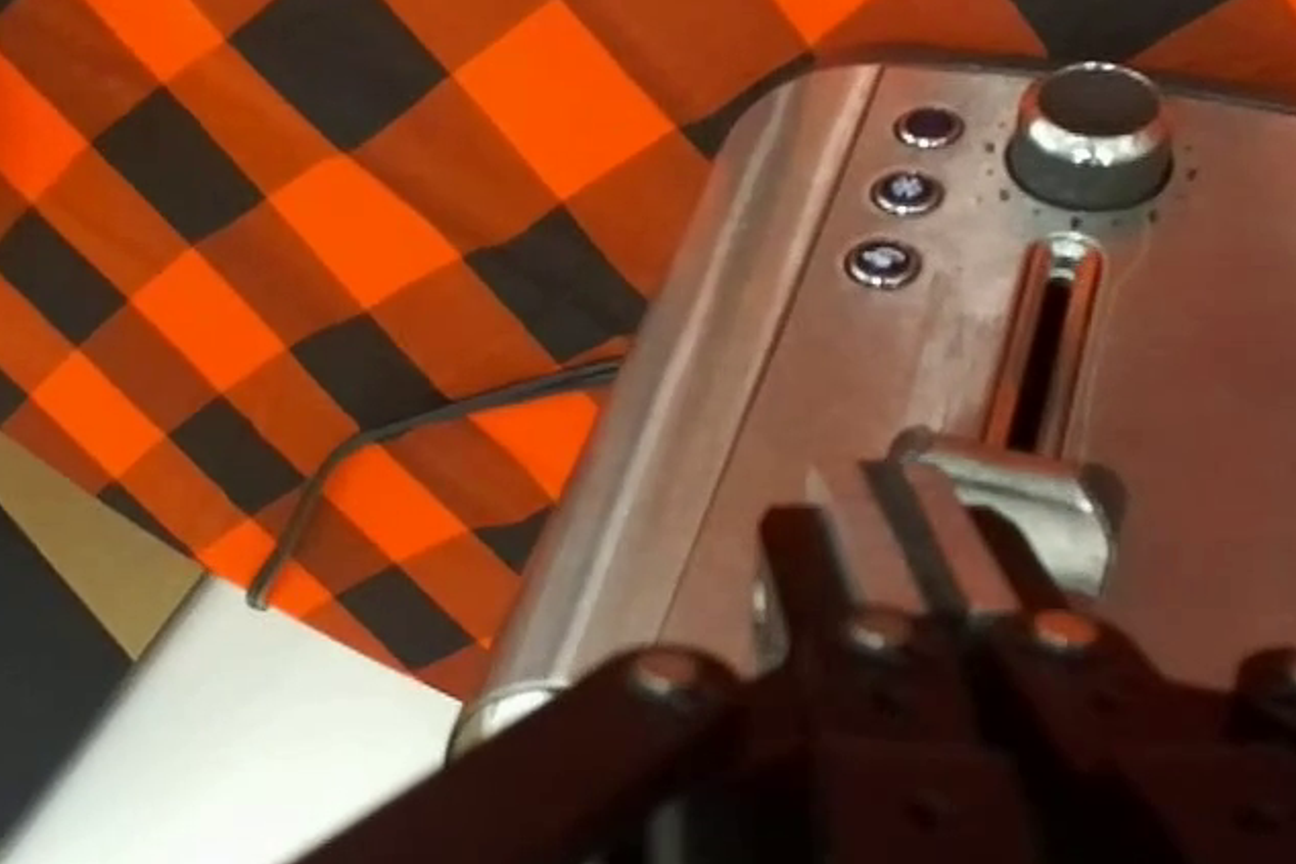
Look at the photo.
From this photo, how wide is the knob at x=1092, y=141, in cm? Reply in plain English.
Edge to edge, the knob at x=1092, y=141 spans 2.6 cm.
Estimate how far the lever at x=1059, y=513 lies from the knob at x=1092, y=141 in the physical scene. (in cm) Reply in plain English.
The estimated distance from the lever at x=1059, y=513 to the knob at x=1092, y=141 is 8.1 cm.
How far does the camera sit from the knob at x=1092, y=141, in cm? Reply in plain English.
The estimated depth of the knob at x=1092, y=141 from the camera is 25.4 cm.
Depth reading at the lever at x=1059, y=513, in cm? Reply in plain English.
In camera coordinates, the lever at x=1059, y=513 has a depth of 20.3 cm.
